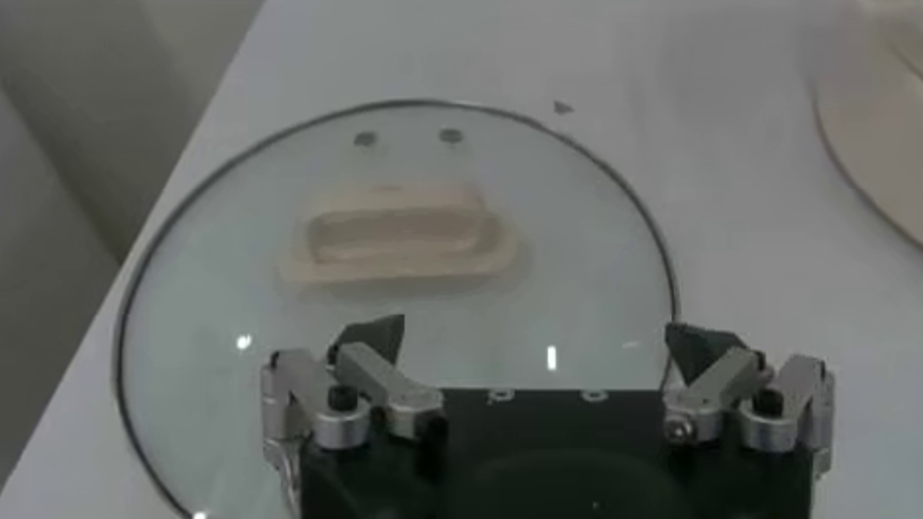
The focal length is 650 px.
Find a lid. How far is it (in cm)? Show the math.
Position in the image: (423, 209)
Edges: (118, 398), (633, 194)
Span in the image = √((633 − 118)² + (398 − 194)²) = 554 px
Real span ≈ 28.6 cm
Distance from the camera = focal length × real span / span in the image = 650 × 28.6 / 554 = 33.6 cm
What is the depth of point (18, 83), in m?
0.75
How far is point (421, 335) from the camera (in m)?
0.32
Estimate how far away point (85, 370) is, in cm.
30.8
